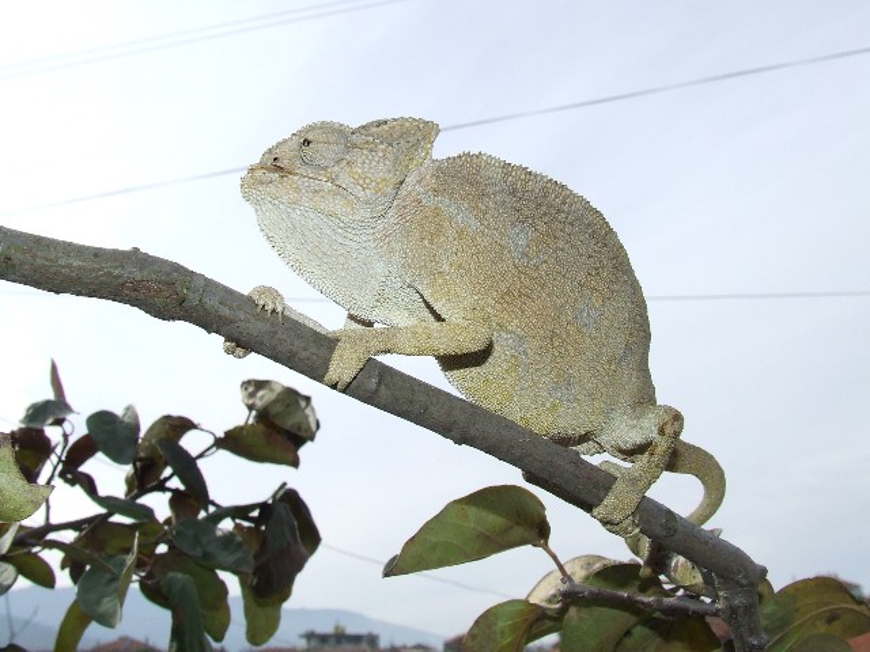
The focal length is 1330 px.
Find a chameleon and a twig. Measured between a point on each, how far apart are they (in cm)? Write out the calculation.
Chameleon: at (477, 290), depth ≈ 30.9 cm
Twig: at (638, 601), depth ≈ 30.1 cm
Difference across the image ≈ 7.9 cm
Depth difference = 30.9 - 30.1 = 0.8 cm
Total distance = √(difference across the image² + depth difference²) = √(7.9² + 0.8²) = 7.9 cm
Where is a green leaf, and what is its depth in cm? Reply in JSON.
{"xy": [473, 530], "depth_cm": 31.2}
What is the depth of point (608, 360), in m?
0.33
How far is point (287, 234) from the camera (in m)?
0.30
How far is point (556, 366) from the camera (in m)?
0.32
